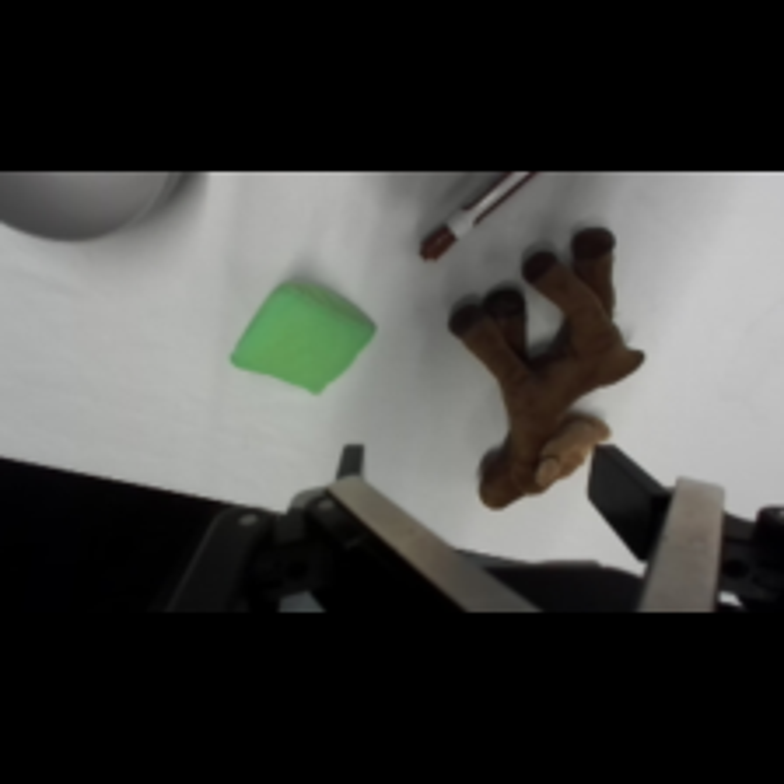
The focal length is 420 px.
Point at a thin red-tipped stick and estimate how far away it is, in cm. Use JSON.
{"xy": [474, 215], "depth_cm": 31.8}
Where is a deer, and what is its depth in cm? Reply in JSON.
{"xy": [547, 376], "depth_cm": 33.8}
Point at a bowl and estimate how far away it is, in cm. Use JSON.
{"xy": [89, 201], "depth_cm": 32.0}
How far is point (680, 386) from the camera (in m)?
0.385
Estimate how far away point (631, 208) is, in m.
0.329
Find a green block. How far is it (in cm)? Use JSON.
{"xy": [306, 337], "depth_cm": 32.7}
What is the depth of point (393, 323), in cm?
36.7
